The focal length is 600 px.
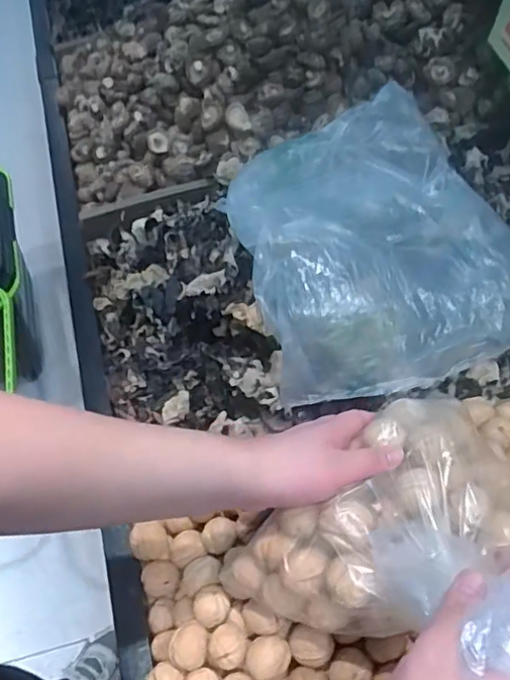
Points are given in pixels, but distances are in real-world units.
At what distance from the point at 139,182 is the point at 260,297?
38.1 centimetres

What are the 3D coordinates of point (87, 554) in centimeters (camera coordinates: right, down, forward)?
(-41.8, 53.6, 146.3)

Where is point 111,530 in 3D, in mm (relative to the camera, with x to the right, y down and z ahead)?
(-142, 191, 585)

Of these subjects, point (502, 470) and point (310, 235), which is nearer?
point (502, 470)

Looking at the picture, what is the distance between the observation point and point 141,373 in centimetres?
69.2

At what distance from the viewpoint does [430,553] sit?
0.392 m

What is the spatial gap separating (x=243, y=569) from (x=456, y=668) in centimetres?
21.6

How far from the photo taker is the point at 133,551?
56.5cm

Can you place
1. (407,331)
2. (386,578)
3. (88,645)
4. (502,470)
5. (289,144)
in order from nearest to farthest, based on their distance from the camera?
1. (386,578)
2. (502,470)
3. (407,331)
4. (289,144)
5. (88,645)

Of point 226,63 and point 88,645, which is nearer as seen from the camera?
point 226,63

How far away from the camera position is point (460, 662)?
0.294 m

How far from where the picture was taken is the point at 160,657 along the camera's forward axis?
1.693 feet

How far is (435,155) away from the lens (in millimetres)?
655

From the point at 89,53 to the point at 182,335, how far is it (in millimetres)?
580

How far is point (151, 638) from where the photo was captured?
531 millimetres

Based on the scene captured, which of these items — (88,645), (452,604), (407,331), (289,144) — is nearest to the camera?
(452,604)

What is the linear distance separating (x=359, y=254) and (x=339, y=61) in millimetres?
435

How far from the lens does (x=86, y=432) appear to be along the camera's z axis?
390mm

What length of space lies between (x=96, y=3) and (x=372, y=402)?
0.933 meters

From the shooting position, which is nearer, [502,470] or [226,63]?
[502,470]

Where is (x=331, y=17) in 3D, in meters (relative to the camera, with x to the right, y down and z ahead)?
(0.108, -0.443, 0.881)

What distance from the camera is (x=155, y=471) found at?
40.2cm

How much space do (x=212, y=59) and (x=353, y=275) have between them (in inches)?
18.72
